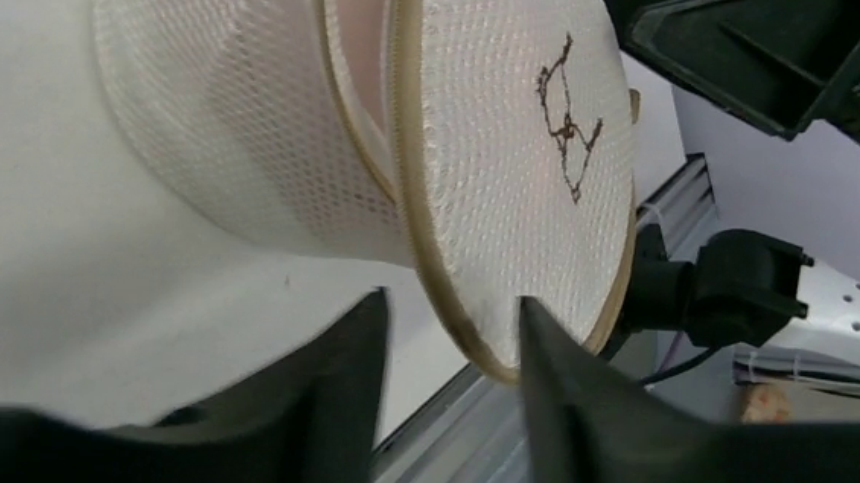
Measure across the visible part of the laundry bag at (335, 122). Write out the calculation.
Actual size ≈ 21.1 cm
Edge pixels: (117, 122), (630, 122)
Size in the image = 630 − 117 = 513 px
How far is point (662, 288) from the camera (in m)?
0.51
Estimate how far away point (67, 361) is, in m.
0.23
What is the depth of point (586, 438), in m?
0.07
